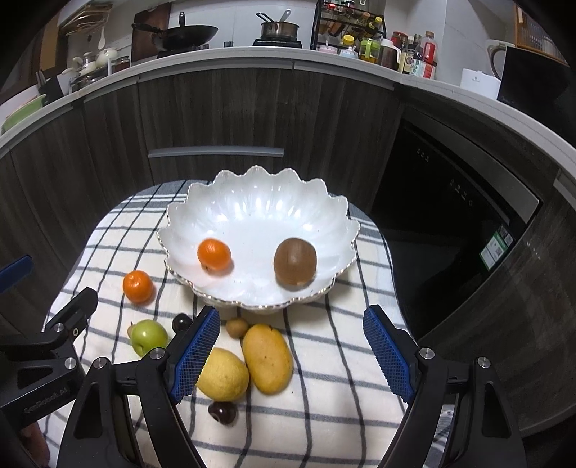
The distance from the camera to point <383, 129> is 700 mm.
In this image, the depth of point <442, 228> is roughly 470 mm.
Measured from the camera, point <446, 256> is 449 mm away.
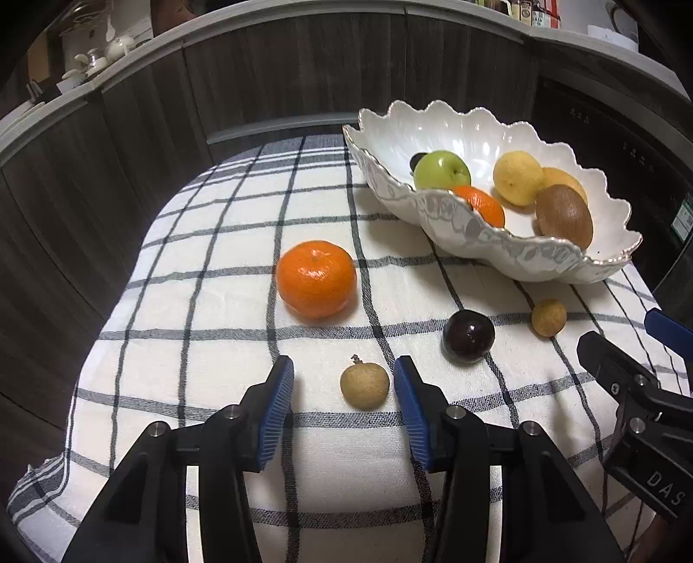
The distance from the camera to point <209, 363> is 142 mm.
In this image, the depth of point <168, 215> is roughly 253 mm.
Measured from the camera, point <429, 516> is 86 mm away.
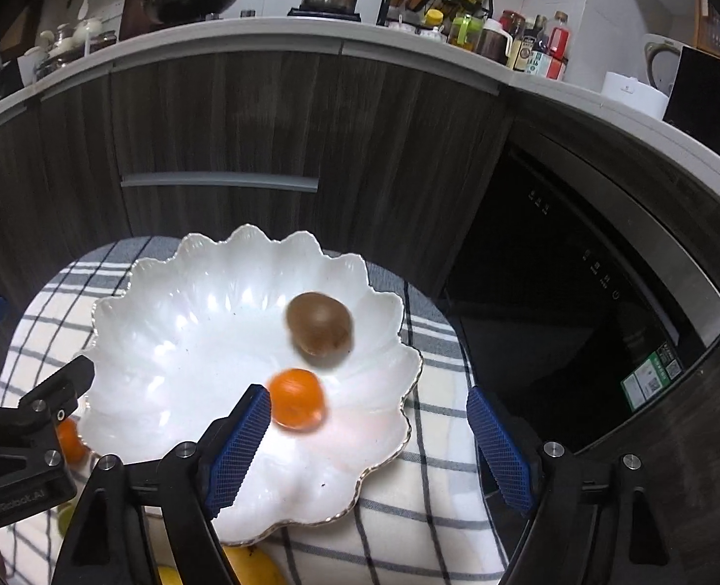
The distance from the camera to point <570, 87> is 318 mm.
In this image, the depth of point <612, 261> is roughly 302 mm.
Measured from the camera, point <317, 200> is 738 mm away.
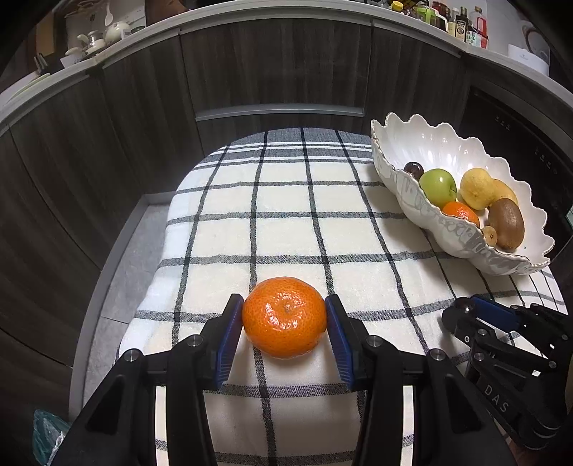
The distance from the camera to point <271, 383> is 124 mm.
In this image, the depth of point <254, 342> is roughly 102 mm.
Measured from the camera, point <141, 241> is 848 mm away.
